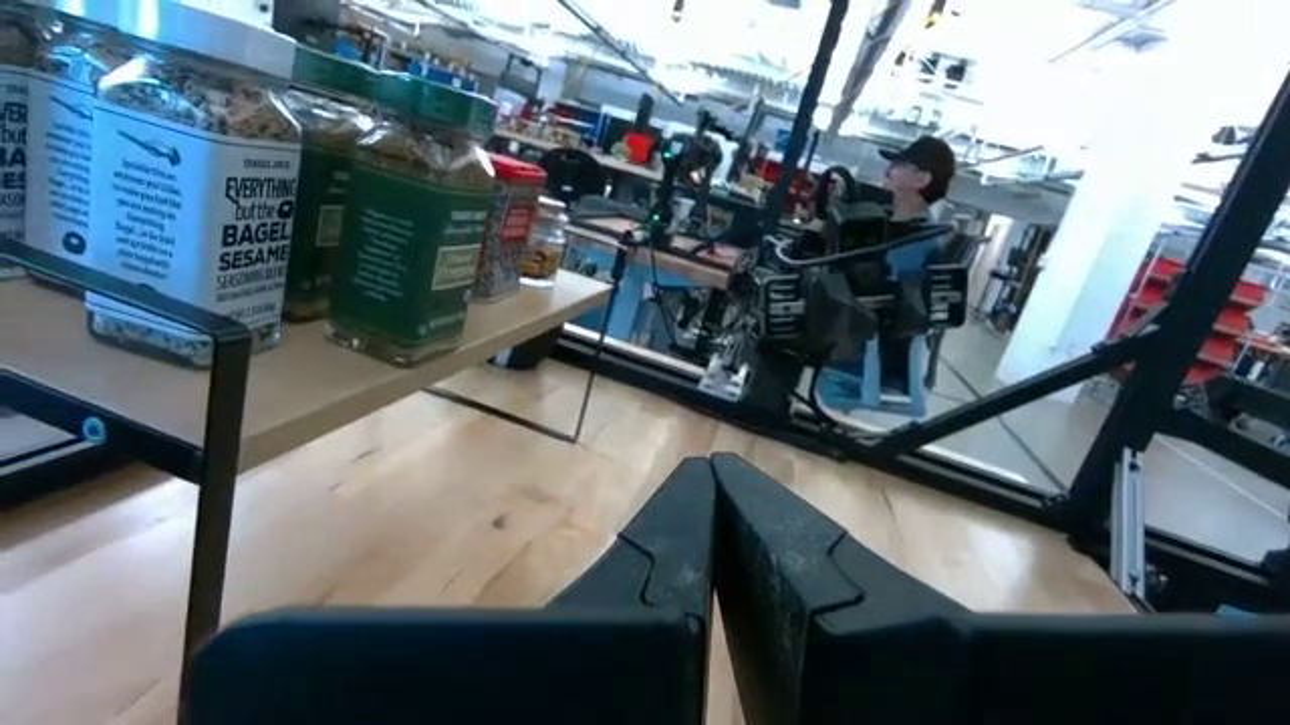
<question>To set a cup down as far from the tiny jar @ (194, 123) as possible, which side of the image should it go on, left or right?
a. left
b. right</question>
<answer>b</answer>
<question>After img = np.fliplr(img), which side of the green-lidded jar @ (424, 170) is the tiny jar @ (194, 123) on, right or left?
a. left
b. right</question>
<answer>b</answer>
